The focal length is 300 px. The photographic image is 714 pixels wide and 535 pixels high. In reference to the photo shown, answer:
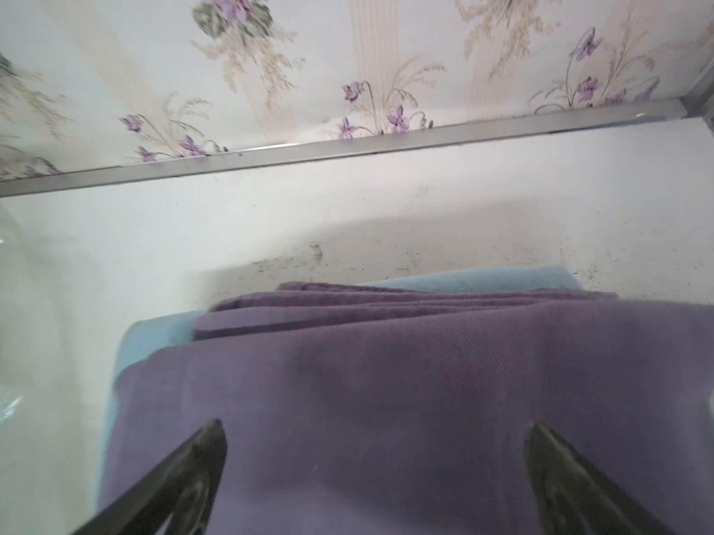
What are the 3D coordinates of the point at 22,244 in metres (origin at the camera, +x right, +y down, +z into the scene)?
(-0.329, -0.021, 0.312)

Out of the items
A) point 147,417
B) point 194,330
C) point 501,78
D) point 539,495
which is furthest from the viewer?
point 501,78

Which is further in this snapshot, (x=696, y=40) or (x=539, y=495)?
(x=696, y=40)

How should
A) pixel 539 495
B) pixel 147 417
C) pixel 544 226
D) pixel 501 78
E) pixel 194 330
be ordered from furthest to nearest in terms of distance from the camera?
pixel 501 78 → pixel 544 226 → pixel 194 330 → pixel 147 417 → pixel 539 495

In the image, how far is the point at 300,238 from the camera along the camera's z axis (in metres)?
0.27

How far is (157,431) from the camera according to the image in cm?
13.8

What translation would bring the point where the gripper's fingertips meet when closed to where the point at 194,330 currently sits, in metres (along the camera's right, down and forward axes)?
(-0.096, -0.017, 0.078)

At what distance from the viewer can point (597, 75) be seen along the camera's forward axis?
27.8 cm

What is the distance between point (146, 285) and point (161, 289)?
1.7 centimetres

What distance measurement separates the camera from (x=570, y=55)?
0.26m

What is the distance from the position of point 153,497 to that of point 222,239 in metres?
0.24

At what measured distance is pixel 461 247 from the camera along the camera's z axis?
246 millimetres

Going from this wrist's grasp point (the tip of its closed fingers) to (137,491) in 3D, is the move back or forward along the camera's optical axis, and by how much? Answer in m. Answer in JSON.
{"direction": "back", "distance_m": 0.024}

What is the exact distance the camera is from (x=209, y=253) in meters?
0.28

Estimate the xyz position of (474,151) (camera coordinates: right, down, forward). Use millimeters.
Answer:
(113, -104, 282)

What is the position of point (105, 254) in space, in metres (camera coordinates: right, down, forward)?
(-0.236, -0.012, 0.293)

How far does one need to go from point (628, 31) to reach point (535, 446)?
33.9 cm

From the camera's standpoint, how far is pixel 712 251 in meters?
0.22

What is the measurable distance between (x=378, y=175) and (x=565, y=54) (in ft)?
0.64

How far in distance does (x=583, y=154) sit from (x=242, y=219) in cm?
31.9

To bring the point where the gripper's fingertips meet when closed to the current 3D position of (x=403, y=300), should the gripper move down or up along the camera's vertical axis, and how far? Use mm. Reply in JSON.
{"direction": "up", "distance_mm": 32}

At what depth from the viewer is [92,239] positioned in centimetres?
30.3

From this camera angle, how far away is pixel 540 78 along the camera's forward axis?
0.923 ft

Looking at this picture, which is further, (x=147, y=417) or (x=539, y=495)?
(x=147, y=417)

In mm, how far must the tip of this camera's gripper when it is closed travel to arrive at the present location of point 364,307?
80

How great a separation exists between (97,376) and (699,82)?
0.60 metres
